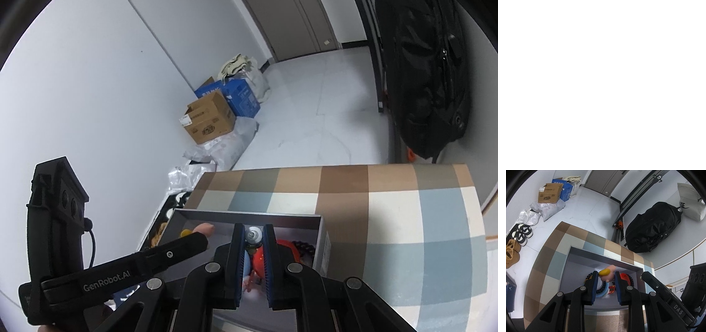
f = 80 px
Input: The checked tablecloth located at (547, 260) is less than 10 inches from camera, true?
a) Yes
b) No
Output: a)
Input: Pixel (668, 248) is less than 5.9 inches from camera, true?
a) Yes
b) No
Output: b)
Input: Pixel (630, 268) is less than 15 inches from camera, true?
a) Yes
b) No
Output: a)
